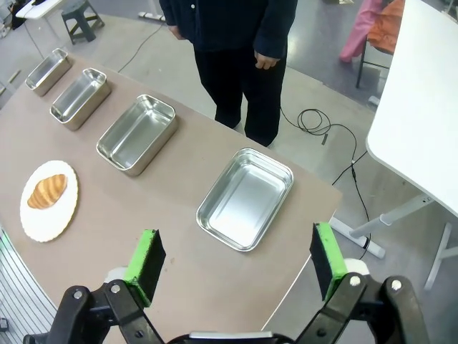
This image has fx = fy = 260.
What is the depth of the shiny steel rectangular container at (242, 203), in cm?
51.2
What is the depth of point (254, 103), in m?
1.116
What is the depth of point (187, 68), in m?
1.917
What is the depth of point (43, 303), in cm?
58.5
